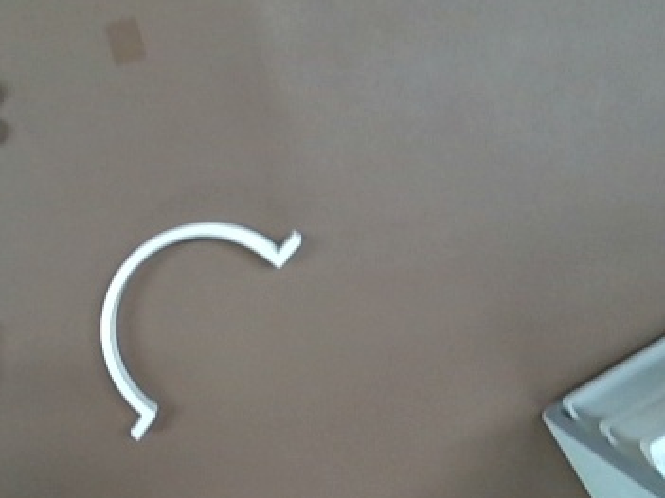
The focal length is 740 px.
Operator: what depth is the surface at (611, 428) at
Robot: 52 cm
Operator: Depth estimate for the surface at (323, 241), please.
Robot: 57 cm
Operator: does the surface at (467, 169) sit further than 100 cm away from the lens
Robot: No
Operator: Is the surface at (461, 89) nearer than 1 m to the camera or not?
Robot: Yes
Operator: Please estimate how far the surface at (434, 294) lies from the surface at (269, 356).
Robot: 14 cm
